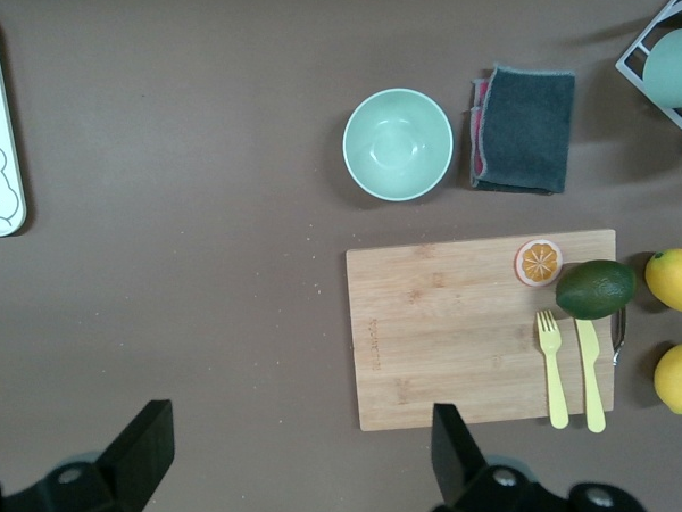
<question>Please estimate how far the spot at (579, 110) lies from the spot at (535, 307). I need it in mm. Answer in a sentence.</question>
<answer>I get 241 mm.</answer>
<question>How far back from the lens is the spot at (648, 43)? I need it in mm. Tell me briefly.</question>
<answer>Approximately 502 mm.</answer>
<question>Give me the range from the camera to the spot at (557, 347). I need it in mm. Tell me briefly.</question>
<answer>Estimated at 541 mm.</answer>
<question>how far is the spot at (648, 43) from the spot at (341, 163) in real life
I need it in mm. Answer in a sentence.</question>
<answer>They're about 376 mm apart.</answer>
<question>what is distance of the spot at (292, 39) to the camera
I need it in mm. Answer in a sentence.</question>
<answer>It's roughly 508 mm from the lens.</answer>
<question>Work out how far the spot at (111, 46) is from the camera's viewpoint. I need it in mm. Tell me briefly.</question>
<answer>Around 508 mm.</answer>
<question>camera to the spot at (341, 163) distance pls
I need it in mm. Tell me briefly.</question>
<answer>Looks like 529 mm.</answer>
